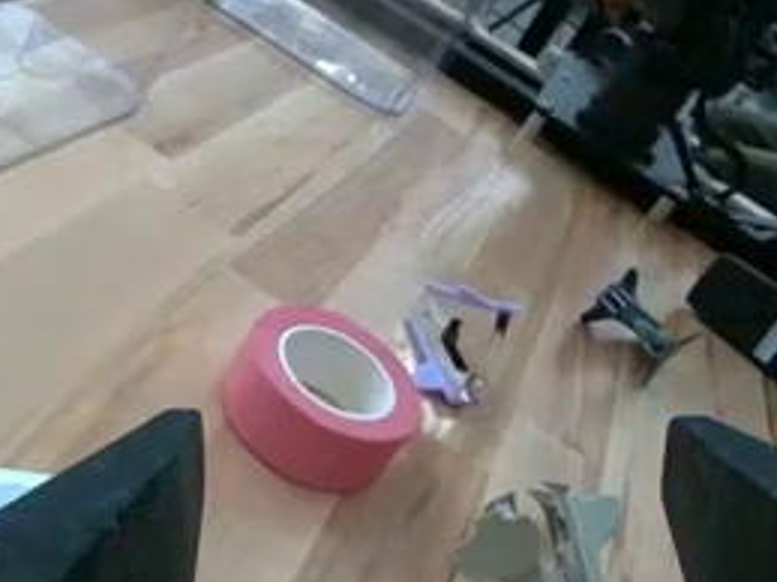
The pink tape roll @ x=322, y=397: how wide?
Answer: about 61 millimeters
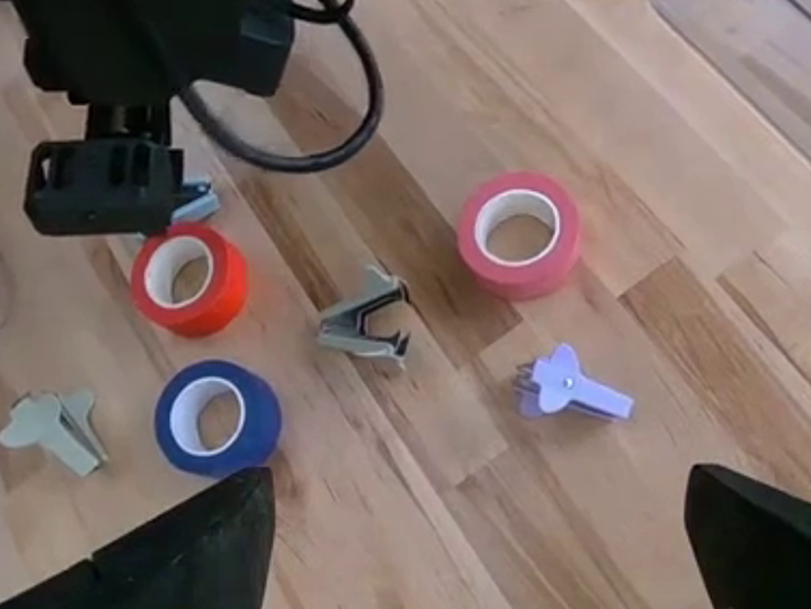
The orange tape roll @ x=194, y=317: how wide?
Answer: about 66 millimeters
